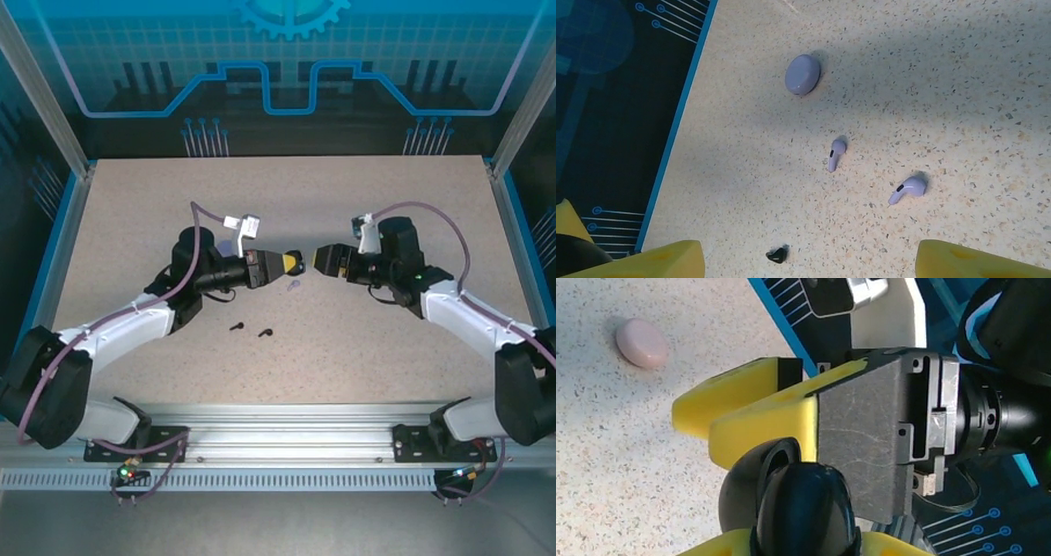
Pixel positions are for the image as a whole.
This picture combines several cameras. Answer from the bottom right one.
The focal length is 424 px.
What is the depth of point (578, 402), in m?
0.322
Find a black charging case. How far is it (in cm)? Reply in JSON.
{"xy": [802, 537], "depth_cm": 7.4}
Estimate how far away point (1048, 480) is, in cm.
23.0
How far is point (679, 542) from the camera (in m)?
0.336
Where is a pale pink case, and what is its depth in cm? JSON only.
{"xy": [641, 343], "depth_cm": 37.8}
